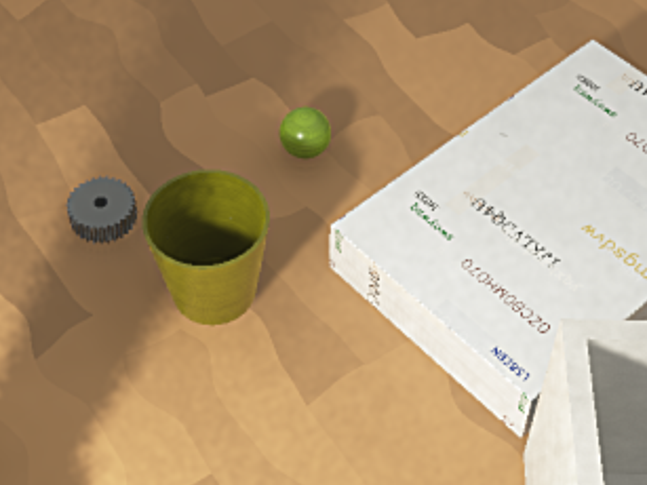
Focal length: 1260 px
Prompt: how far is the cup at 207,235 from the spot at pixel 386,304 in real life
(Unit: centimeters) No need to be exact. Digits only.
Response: 15

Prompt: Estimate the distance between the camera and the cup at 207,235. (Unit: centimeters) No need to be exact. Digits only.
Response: 96

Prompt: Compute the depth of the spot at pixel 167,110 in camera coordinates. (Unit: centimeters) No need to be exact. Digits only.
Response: 107

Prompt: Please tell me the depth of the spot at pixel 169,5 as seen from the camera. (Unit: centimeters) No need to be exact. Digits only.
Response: 116

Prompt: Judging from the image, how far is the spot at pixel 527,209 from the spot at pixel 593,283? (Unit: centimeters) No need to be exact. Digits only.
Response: 8

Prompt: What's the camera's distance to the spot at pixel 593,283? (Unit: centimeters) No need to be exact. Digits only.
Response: 90

